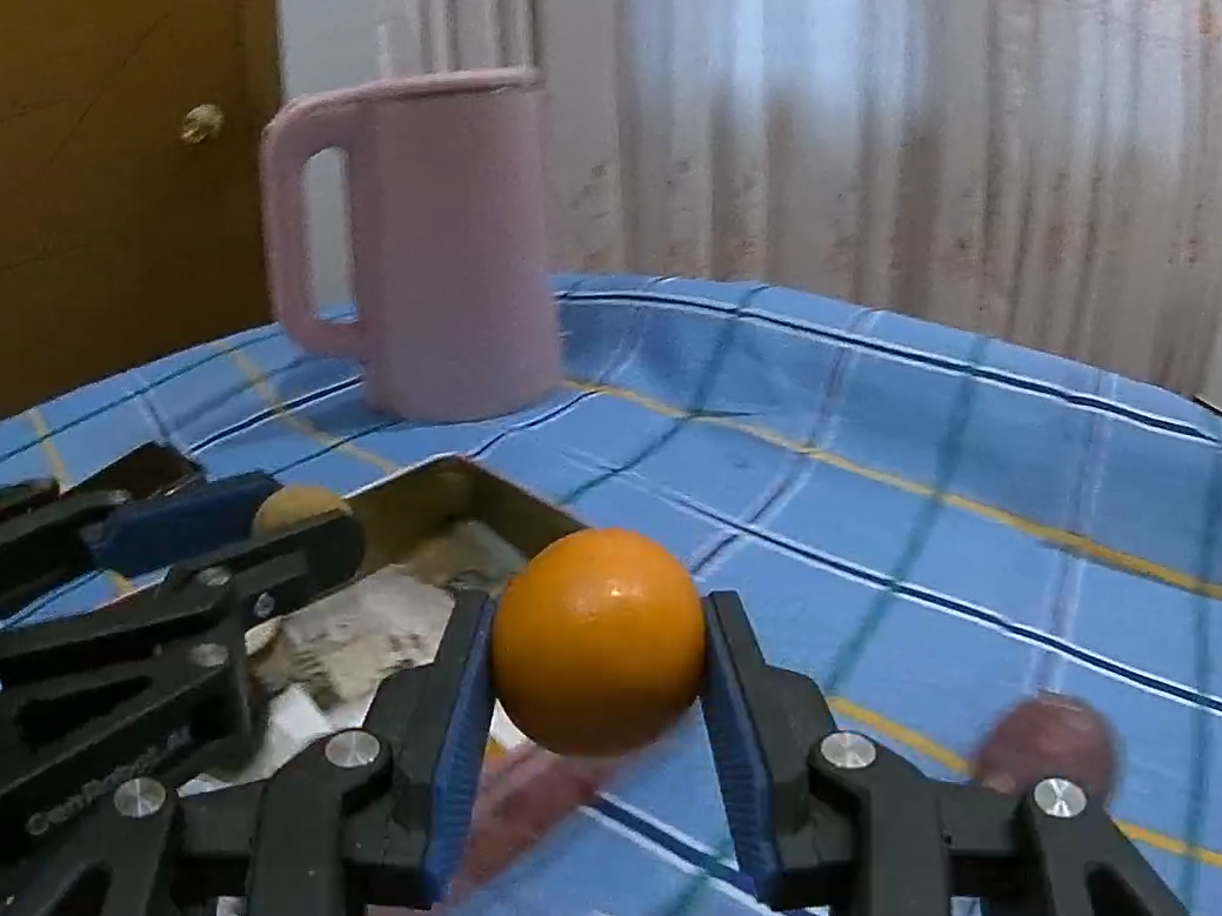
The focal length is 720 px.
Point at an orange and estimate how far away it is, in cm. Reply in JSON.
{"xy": [599, 642], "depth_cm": 10.1}
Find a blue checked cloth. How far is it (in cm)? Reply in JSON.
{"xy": [952, 526], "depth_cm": 32.4}
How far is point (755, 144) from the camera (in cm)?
113.4
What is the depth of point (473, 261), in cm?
41.9
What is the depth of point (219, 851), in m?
0.063
